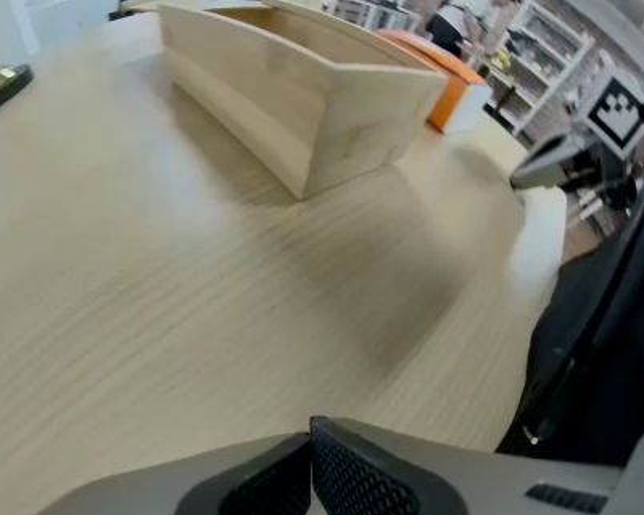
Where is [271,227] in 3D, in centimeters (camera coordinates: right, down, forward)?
(-3.1, -1.9, 14.9)

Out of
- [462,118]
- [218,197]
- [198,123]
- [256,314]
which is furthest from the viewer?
[462,118]

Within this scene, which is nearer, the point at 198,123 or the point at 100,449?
the point at 100,449

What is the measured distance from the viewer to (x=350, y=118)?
0.14 meters

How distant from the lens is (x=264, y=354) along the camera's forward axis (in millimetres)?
109

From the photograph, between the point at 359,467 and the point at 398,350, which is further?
the point at 398,350

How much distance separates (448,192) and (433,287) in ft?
0.38

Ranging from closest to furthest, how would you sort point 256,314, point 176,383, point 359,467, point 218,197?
1. point 359,467
2. point 176,383
3. point 256,314
4. point 218,197

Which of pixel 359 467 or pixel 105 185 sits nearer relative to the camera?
pixel 359 467

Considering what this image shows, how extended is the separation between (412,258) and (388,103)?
0.10 metres

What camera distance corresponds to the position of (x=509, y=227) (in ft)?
0.77

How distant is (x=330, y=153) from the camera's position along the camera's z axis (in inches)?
5.88

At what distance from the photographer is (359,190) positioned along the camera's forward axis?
0.615ft

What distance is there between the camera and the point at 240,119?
16.8 centimetres

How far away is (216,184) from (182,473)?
6.35 inches

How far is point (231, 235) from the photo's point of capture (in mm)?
140

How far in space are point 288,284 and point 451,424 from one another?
0.13 meters

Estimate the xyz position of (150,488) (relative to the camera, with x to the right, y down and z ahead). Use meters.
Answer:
(-0.050, 0.065, 0.041)

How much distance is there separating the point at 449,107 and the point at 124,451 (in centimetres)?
40.8

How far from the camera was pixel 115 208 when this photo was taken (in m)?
0.13

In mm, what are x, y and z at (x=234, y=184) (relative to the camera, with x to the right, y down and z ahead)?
(-59, -51, 161)

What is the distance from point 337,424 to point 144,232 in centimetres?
14.8

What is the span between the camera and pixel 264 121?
0.499 ft
